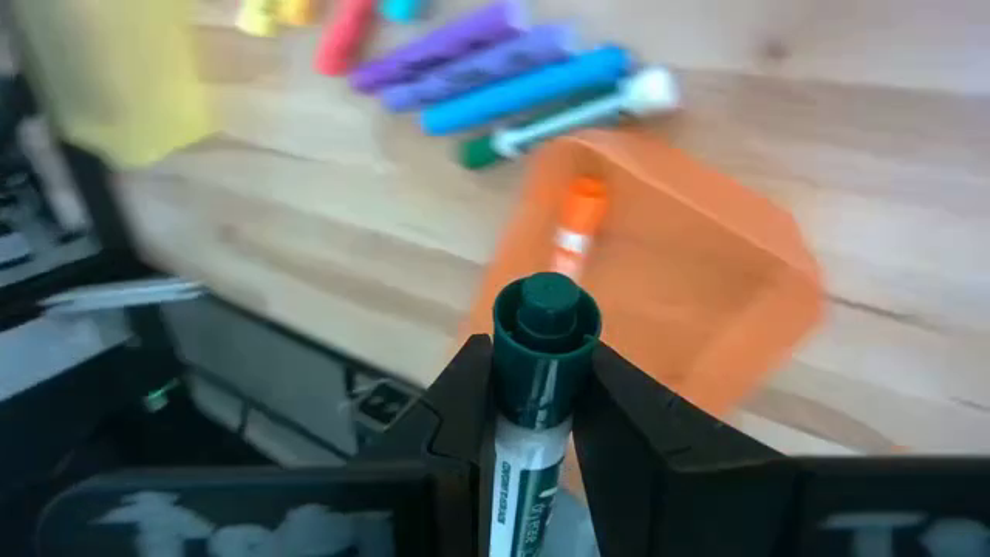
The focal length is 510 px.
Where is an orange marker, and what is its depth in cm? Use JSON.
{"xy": [585, 203], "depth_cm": 26.7}
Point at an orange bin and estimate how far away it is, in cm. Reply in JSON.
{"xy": [699, 276], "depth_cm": 26.4}
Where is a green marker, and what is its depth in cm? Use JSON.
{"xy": [548, 317], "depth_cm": 8.0}
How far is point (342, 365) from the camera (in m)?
0.49
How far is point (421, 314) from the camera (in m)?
0.39
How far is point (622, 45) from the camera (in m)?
0.23
